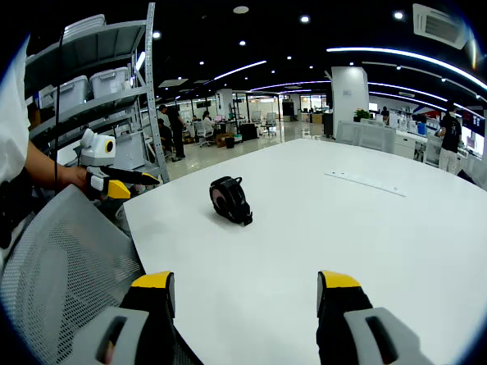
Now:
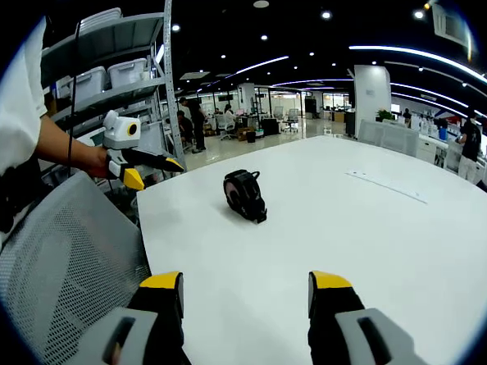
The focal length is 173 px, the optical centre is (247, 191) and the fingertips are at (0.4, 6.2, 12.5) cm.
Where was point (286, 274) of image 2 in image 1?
[277, 272]
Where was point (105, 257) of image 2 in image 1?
[101, 268]
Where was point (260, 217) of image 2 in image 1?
[246, 220]
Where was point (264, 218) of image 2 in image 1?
[250, 221]
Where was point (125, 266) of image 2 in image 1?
[122, 276]
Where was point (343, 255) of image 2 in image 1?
[330, 252]
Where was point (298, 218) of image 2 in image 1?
[282, 219]
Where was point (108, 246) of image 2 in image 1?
[103, 257]
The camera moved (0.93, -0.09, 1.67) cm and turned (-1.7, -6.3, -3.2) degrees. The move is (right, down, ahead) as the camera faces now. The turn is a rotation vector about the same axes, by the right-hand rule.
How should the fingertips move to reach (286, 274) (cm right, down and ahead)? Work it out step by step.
In image 1: (277, 272)
Lens distortion: small
With the camera's turn undone = (277, 272) rotated by (1.7, 6.3, 3.2) degrees = (292, 270)
Disparity in x = 292 - 286 = 6 px, too small to triangulate
Estimated depth ≈ 21.4 cm
Right of the camera ≈ 5.4 cm
Down from the camera ≈ 11.3 cm
From the fingertips = (right, down, depth) - fingertips = (5.4, 11.3, 21.4) - (0.4, 6.2, 12.5) = (5.0, 5.1, 8.9) cm
Is that point where the fingertips would close? no
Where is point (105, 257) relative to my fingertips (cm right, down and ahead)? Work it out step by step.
In image 1: (101, 268)
Lens distortion: too large to triangulate
Estimated depth ≈ 17.3 cm
Right of the camera ≈ -20.5 cm
Down from the camera ≈ 9.4 cm
From the fingertips = (right, down, depth) - fingertips = (-20.5, 9.4, 17.3) - (0.4, 6.2, 12.5) = (-20.9, 3.2, 4.8) cm
Is that point where the fingertips would close? no
